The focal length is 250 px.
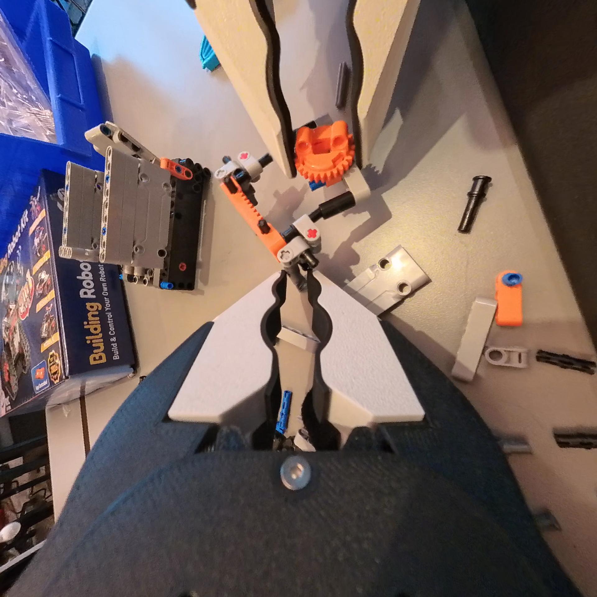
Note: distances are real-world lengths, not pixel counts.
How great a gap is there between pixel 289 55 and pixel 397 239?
0.494ft

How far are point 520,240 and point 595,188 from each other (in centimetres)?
2.7

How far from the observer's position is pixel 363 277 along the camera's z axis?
13.8 centimetres

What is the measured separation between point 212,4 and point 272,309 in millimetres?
104

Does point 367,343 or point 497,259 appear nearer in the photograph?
point 367,343

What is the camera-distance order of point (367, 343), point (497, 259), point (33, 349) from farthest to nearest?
point (33, 349) > point (497, 259) > point (367, 343)

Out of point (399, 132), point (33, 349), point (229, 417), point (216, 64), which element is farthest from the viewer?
point (33, 349)

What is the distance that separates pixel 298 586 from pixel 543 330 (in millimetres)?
127

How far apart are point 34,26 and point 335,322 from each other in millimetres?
510

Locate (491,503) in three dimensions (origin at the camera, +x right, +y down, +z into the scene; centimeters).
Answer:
(3.7, 4.0, 4.8)

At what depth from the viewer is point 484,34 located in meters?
0.109

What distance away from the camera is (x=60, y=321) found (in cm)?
23.4

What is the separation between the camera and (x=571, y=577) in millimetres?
101

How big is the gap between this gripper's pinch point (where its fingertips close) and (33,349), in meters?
0.314

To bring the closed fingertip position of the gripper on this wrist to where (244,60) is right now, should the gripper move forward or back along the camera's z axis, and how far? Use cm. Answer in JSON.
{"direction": "back", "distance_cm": 6.1}

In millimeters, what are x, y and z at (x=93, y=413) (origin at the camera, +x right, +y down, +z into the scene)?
(-274, 154, 335)

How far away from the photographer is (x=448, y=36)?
0.123m

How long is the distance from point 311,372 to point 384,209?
10.8cm

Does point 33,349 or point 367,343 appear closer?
point 367,343

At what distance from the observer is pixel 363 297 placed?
0.139 metres

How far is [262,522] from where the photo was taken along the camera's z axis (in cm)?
4.3

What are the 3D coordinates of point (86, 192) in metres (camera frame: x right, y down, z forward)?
(-0.166, -0.083, 0.196)

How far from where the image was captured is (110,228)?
0.515ft

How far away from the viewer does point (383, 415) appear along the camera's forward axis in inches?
2.48

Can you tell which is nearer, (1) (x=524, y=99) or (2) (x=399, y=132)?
(1) (x=524, y=99)

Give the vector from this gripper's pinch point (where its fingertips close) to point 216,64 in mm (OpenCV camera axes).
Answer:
(-67, -176, 53)

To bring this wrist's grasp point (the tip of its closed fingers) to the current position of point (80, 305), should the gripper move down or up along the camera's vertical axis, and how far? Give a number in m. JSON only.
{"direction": "down", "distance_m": 0.022}
